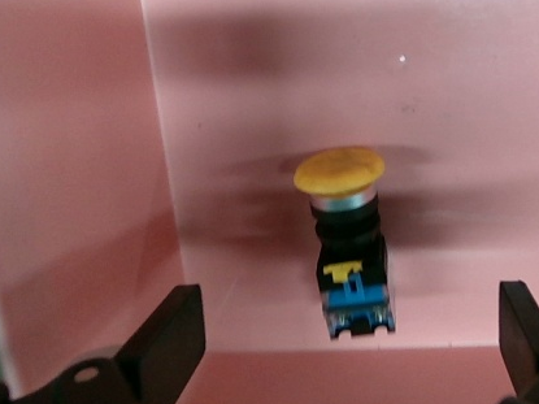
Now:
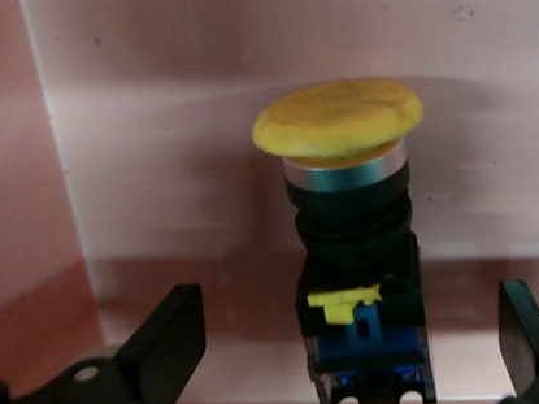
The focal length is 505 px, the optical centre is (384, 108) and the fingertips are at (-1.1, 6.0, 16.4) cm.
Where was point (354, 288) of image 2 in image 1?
[348, 261]
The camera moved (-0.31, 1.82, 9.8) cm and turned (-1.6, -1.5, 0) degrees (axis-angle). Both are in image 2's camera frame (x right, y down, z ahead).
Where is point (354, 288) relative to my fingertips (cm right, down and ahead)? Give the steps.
Same point in image 1: (348, 261)
Lens distortion: small
Without the rotation = (348, 261) rotated by (1.6, 1.5, 0) degrees = (362, 246)
Shift in y = 246 − 288 = -42 px
Pixels from centre = 246 − 108 = 138 px
Depth = (focal length × move down − pixels from centre × move ahead) ÷ shift = (505 × 1.82 − 138 × 9.8) ÷ (-42) = (919.1 − 1352.4) ÷ (-42) = -433.3 ÷ (-42) = 10.3 cm
Right of the camera = (x − centre x) × depth ÷ focal length = (354 − 384) × 10.3 ÷ 505 = -0.6 cm
Down from the camera = (y − centre y) × depth ÷ focal length = (288 − 108) × 10.3 ÷ 505 = 3.7 cm
Offset = (right, down, depth) − fingertips = (-0.6, 3.7, 10.3) − (-1.1, 6.0, 16.4) = (0.5, -2.3, -6.1) cm
Would closing now pinch that exact spot? no
